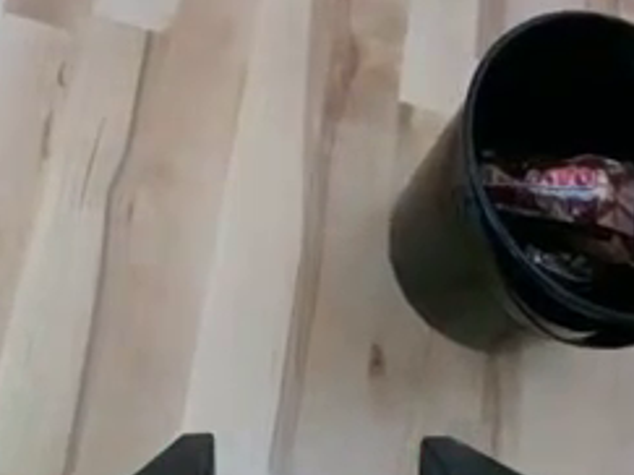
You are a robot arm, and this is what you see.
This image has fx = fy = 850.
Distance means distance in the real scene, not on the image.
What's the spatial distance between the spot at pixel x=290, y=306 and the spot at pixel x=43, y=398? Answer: 13.0 centimetres
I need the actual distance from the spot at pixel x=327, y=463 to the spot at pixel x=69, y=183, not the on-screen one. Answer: 18.6 centimetres
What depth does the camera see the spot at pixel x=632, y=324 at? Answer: 35.0 centimetres
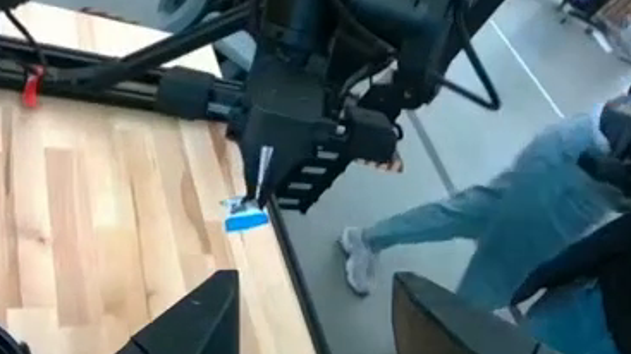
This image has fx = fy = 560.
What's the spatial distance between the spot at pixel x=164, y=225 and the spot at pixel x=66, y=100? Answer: 20.4 centimetres
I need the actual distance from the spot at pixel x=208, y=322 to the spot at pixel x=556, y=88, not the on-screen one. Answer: 489.3 centimetres
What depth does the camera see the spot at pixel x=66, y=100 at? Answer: 66.2 centimetres
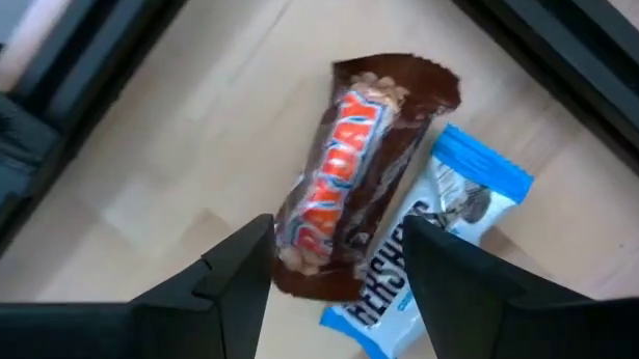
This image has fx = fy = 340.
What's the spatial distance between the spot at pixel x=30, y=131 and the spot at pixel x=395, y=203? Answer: 12.6 centimetres
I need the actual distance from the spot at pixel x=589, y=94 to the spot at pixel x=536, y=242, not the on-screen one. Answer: 5.7 centimetres
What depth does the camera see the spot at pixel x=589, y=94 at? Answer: 10.9 centimetres
